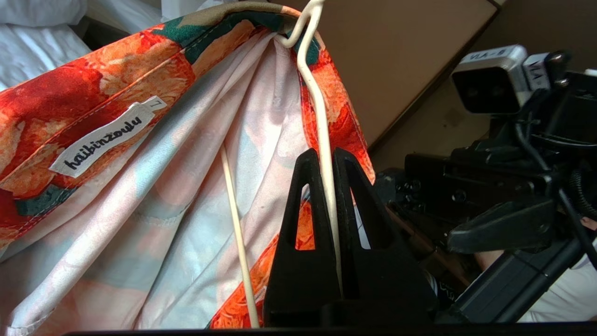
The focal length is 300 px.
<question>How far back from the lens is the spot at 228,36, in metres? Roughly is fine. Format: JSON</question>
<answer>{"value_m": 0.14}</answer>
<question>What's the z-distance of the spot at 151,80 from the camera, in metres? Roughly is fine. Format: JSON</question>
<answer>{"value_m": 0.13}</answer>
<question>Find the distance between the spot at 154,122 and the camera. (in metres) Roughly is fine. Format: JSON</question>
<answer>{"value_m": 0.14}</answer>
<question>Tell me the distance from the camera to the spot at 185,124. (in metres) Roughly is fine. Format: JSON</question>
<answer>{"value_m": 0.15}</answer>
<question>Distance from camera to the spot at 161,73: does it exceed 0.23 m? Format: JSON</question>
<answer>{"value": false}</answer>
